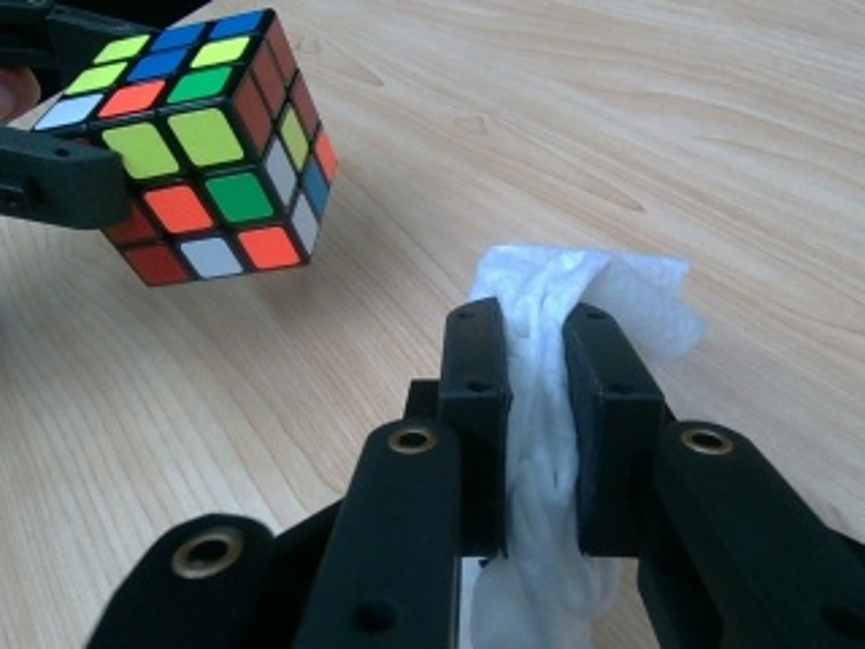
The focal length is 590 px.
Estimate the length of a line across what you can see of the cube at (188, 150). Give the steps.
Actual size ~ 7.7 cm
Edge pixels: (140, 36), (241, 275)
Apparent size = sqrt((241 - 140)**2 + (275 - 36)**2) = 259 px
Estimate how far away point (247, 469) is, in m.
0.20
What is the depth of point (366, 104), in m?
0.32
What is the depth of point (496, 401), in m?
0.07
